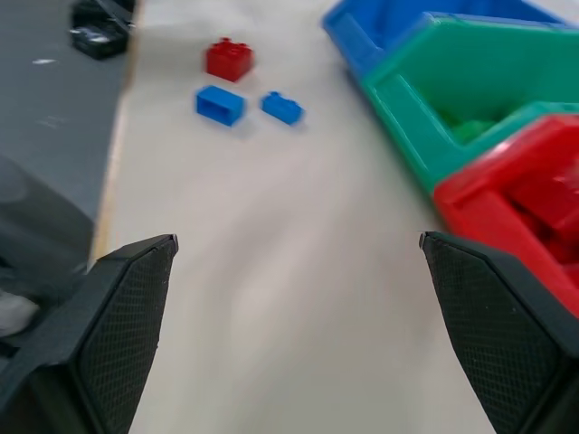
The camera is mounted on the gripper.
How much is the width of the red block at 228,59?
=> roughly 1.6 inches
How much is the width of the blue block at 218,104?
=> roughly 0.9 inches
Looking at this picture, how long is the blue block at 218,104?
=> roughly 1.4 inches
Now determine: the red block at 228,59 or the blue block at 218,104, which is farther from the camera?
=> the red block
